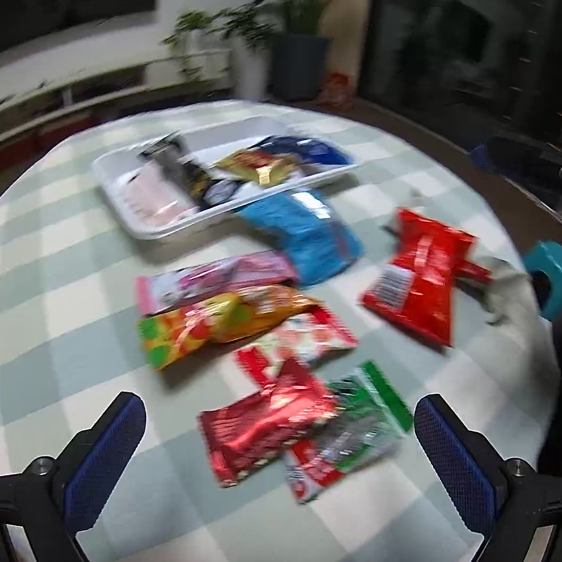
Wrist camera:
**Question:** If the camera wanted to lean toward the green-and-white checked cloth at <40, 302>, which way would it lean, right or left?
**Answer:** left

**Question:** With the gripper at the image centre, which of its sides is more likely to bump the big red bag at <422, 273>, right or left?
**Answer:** right

